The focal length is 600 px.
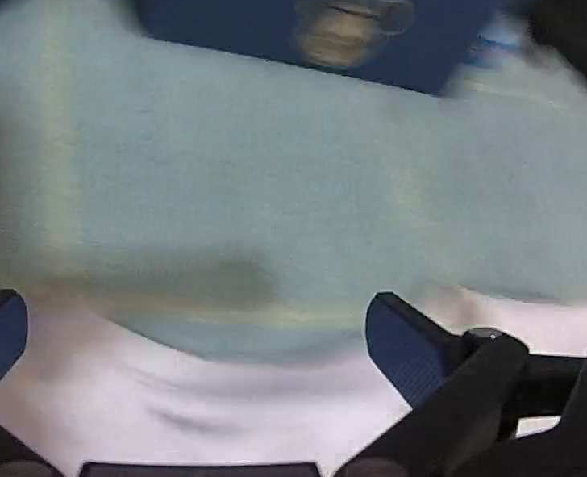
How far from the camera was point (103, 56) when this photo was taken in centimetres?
22.6

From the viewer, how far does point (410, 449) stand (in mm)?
72

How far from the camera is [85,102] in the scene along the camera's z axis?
0.691 ft

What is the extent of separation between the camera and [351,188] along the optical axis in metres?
0.251

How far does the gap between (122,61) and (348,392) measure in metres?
0.155

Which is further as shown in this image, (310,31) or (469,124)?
(469,124)

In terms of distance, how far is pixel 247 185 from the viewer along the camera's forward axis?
0.227 metres

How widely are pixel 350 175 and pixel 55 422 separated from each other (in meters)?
0.160

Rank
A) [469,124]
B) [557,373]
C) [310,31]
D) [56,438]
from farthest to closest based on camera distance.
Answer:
[469,124]
[310,31]
[56,438]
[557,373]

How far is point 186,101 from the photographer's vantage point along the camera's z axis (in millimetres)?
235

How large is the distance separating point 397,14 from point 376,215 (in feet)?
0.345

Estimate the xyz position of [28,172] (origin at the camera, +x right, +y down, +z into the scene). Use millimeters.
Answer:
(-88, -21, 186)

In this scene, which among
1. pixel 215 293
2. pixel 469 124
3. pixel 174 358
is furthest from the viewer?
pixel 469 124

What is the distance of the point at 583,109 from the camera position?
0.407 metres

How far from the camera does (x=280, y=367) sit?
188 mm

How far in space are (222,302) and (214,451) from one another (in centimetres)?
5.2

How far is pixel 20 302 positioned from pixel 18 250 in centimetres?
4.7

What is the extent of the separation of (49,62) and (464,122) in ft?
0.705

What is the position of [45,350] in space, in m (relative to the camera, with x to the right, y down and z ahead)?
(-0.066, 0.032, 0.152)

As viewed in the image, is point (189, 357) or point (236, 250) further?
point (236, 250)

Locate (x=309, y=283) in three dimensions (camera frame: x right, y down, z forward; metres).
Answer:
(0.006, 0.016, 0.215)

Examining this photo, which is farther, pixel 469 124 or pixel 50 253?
pixel 469 124

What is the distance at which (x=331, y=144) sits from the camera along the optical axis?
0.260 m
